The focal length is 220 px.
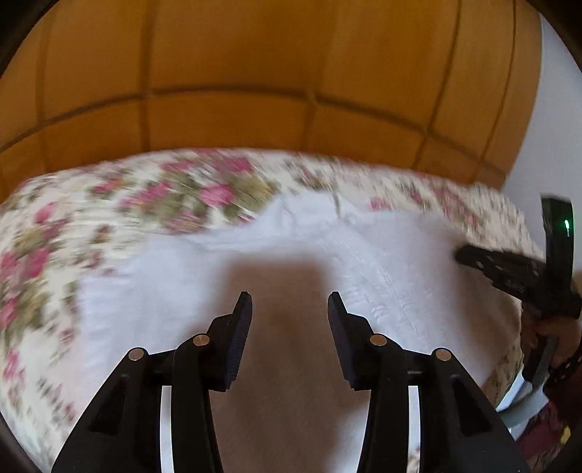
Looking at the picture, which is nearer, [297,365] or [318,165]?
[297,365]

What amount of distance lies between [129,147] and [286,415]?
61.8 centimetres

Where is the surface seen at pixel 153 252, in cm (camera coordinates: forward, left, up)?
(21.7, 15.4, -1.1)

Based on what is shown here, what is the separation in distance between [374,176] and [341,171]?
0.274 ft

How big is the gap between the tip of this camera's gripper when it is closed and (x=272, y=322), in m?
0.06

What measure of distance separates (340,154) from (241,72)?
33.5 centimetres

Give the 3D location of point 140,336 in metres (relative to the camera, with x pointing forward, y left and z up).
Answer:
(0.145, 0.126, -0.078)

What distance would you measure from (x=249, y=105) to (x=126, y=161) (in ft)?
0.99

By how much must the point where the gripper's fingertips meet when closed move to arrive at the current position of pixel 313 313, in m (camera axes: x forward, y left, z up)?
(0.061, -0.020, -0.028)

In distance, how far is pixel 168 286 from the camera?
18.8 cm

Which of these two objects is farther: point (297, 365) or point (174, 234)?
point (174, 234)

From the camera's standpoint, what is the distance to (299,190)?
345mm

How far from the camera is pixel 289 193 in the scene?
0.34 meters

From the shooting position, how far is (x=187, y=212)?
0.28 metres

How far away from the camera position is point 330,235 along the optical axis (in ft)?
0.90

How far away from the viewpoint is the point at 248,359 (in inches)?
5.97

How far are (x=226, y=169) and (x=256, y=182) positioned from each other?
0.07m

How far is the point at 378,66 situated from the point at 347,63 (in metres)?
0.09

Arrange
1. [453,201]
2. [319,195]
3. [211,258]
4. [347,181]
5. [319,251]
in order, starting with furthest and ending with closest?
[453,201], [347,181], [319,195], [319,251], [211,258]

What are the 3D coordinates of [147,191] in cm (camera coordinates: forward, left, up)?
(29.0, 22.2, 8.1)

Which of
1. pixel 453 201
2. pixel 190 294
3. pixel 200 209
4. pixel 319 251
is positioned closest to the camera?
pixel 190 294

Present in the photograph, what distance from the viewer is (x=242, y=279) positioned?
0.682 ft

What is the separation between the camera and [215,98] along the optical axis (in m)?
0.41

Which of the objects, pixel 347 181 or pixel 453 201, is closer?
pixel 347 181

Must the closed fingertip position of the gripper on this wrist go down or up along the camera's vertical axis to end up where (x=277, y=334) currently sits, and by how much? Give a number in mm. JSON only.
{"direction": "down", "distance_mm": 40}

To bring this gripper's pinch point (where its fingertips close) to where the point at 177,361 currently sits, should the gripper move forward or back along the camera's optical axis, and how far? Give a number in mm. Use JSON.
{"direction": "back", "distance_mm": 67}

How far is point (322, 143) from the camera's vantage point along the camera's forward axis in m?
0.54
